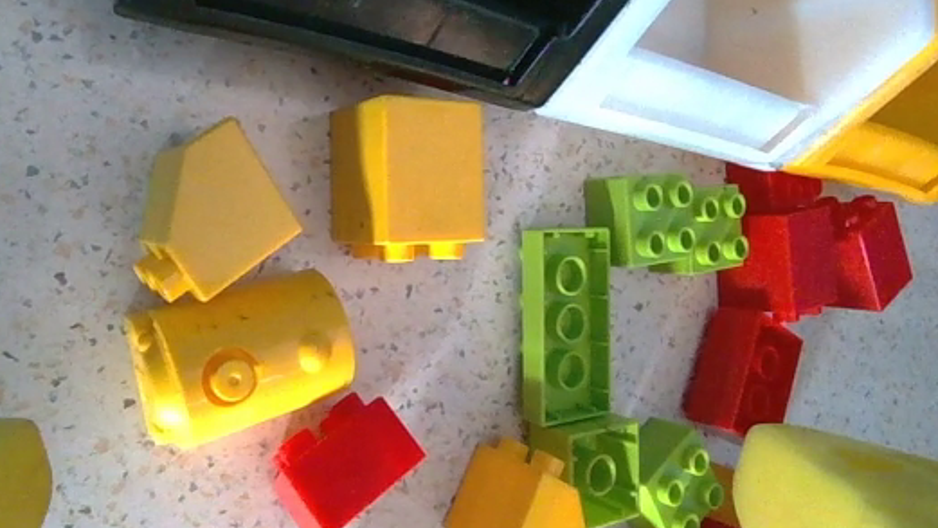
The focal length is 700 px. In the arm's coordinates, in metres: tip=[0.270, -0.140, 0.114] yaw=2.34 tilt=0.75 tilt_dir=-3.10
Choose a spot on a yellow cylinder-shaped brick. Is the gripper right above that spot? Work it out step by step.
Yellow cylinder-shaped brick: pixel (236, 357)
Where the gripper would land: (219, 371)
Error right in the image ≈ 0.005 m
Error up in the image ≈ 0.002 m
Image right, in the arm's axes = (cos(yaw), sin(yaw)) = (cos(2.34), sin(2.34)) = (-0.696, 0.718)
Image up, in the arm's axes = (-sin(yaw), cos(yaw)) = (-0.718, -0.696)
Move = error right × image right + error up × image up = 0.005 × (-0.696, 0.718) + 0.002 × (-0.718, -0.696) = (-0.005, 0.002) m
New position = tip + move = (0.270, -0.140) + (-0.005, 0.002) = (0.265, -0.138) m
Distance to move = √((-0.005)² + 0.002²) = 0.005 m
Lined up (within 0.02 m)? 0.005 < 0.02, so yes
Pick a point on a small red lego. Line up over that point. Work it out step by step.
Small red lego: pixel (348, 464)
Where the gripper would land: (219, 371)
Error right in the image ≈ 0.032 m
Error up in the image ≈ -0.026 m
Image right, in the arm's axes = (cos(yaw), sin(yaw)) = (cos(2.34), sin(2.34)) = (-0.696, 0.718)
Image up, in the arm's axes = (-sin(yaw), cos(yaw)) = (-0.718, -0.696)
Move = error right × image right + error up × image up = 0.032 × (-0.696, 0.718) + (-0.026) × (-0.718, -0.696) = (-0.004, 0.041) m
New position = tip + move = (0.270, -0.140) + (-0.004, 0.041) = (0.266, -0.099) m
Distance to move = √((-0.004)² + 0.041²) = 0.041 m
Lined up already (within 0.02 m)? 0.041 ≥ 0.02, so no
